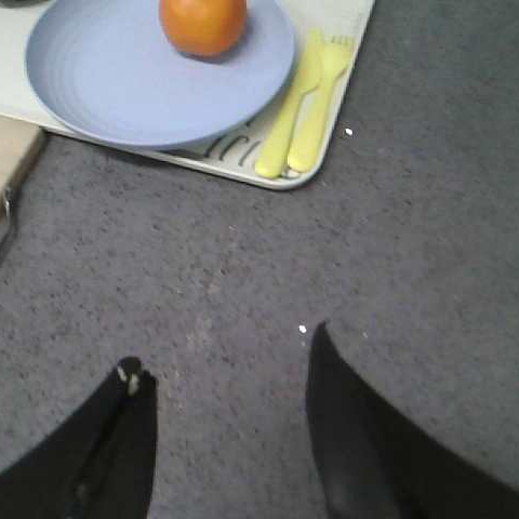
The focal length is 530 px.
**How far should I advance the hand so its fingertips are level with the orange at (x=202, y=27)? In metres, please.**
Around 0.361 metres to go.

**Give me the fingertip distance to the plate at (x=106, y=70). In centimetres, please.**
About 41.8 centimetres straight-line.

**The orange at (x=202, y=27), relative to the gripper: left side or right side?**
I'd say left.

